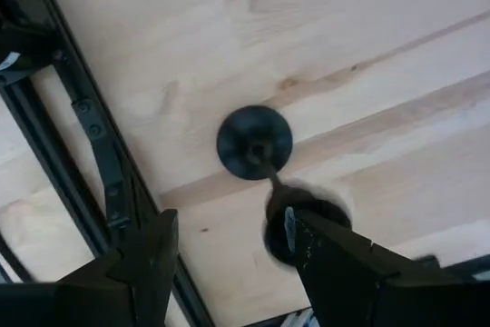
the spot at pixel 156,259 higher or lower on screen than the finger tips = lower
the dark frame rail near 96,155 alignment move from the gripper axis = left 4 inches / down 1 inch
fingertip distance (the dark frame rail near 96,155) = 8 inches
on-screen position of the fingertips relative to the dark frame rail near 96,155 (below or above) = below
